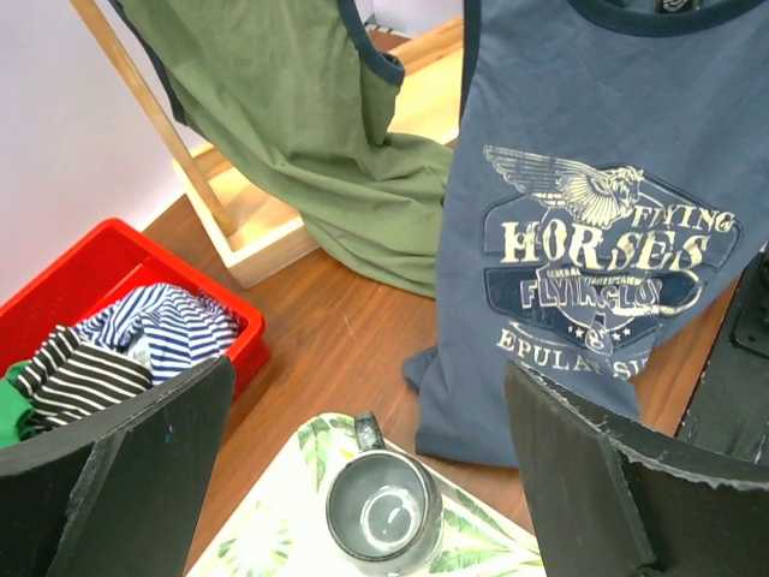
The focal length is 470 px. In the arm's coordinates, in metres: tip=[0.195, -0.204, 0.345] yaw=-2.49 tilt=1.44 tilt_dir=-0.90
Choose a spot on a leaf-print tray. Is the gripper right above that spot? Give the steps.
Leaf-print tray: pixel (276, 535)
Going straight down, the gripper lands at: (434, 507)
Offset right in the picture ≈ -0.152 m
Offset up in the picture ≈ -0.007 m
Picture right, in the arm's axes = (cos(yaw), sin(yaw)) = (cos(-2.49), sin(-2.49)) = (-0.795, -0.606)
Picture up, in the arm's axes = (-sin(yaw), cos(yaw)) = (0.606, -0.795)
Move = offset right * picture right + offset up * picture up = -0.152 * (-0.795, -0.606) + (-0.007) * (0.606, -0.795) = (0.117, 0.098) m
New position = tip + move = (0.195, -0.204) + (0.117, 0.098) = (0.312, -0.106) m
Length of the move = sqrt(0.117^2 + 0.098^2) = 0.153 m
Lined up (within 0.02 m)? 0.153 >= 0.02, so no
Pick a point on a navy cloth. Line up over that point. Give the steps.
Navy cloth: pixel (607, 198)
Going straight down, the gripper lands at: (434, 507)
Offset right in the picture ≈ 0.164 m
Offset up in the picture ≈ 0.218 m
Picture right, in the arm's axes = (cos(yaw), sin(yaw)) = (cos(-2.49), sin(-2.49)) = (-0.795, -0.606)
Picture up, in the arm's axes = (-sin(yaw), cos(yaw)) = (0.606, -0.795)
Move = offset right * picture right + offset up * picture up = 0.164 * (-0.795, -0.606) + 0.218 * (0.606, -0.795) = (0.002, -0.273) m
New position = tip + move = (0.195, -0.204) + (0.002, -0.273) = (0.197, -0.477) m
Length of the move = sqrt(0.002^2 + (-0.273)^2) = 0.273 m
Lined up before moving (within 0.02 m)? 0.273 >= 0.02, so no
